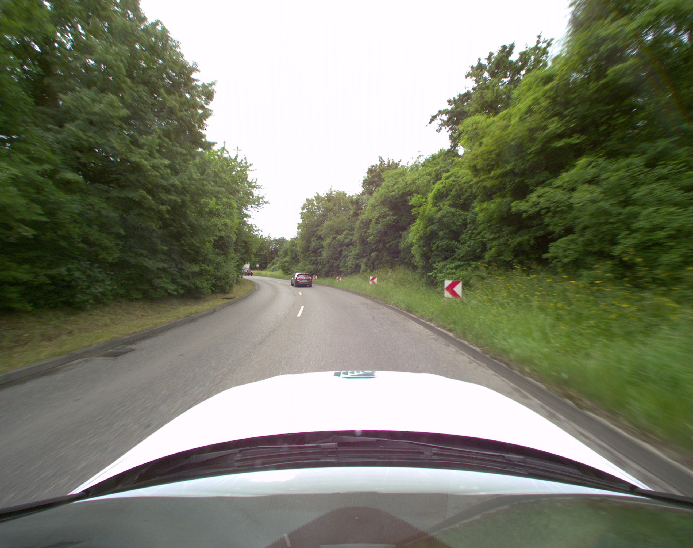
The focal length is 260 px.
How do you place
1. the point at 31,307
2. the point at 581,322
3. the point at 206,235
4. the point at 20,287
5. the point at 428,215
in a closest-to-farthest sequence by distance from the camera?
the point at 581,322, the point at 20,287, the point at 31,307, the point at 206,235, the point at 428,215

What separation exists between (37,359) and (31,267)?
2.85 m

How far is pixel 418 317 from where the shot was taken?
793cm

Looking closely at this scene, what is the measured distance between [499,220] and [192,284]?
43.6ft

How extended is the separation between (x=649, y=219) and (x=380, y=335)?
561cm

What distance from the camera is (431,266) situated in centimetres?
1408

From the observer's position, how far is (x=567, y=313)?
563 cm

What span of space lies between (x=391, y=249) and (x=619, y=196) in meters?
18.0

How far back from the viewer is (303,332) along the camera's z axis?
22.5ft

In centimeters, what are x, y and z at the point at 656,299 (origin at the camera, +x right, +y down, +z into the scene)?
(478, 41, 406)

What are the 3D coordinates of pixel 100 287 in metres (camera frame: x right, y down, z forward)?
(-7.02, 0.42, 7.26)

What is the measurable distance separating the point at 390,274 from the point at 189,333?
1332cm

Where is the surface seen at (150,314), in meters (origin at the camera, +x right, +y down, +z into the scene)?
(-6.92, 1.41, 8.95)

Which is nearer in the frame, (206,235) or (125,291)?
(125,291)

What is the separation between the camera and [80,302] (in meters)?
7.19

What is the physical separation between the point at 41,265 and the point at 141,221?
9.13 ft

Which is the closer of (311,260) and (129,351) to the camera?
(129,351)

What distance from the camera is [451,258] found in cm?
1211

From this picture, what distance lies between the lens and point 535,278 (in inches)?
304

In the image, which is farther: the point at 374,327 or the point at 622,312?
the point at 374,327

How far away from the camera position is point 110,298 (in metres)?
8.18

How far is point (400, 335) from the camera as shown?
6.31 metres

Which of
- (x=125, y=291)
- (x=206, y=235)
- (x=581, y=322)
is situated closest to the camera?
(x=581, y=322)
